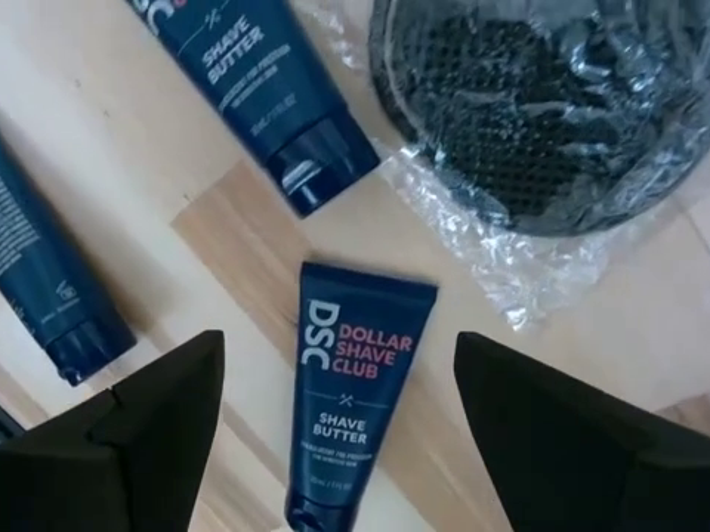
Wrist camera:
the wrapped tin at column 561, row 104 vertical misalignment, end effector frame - up: 5.2 centimetres
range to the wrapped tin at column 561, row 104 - 11.4 centimetres
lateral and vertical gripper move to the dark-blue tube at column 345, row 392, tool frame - right: 0.7 centimetres and down: 4.1 centimetres
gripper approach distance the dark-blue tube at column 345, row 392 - 4.2 centimetres
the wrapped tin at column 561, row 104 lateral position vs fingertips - right: 5.3 centimetres
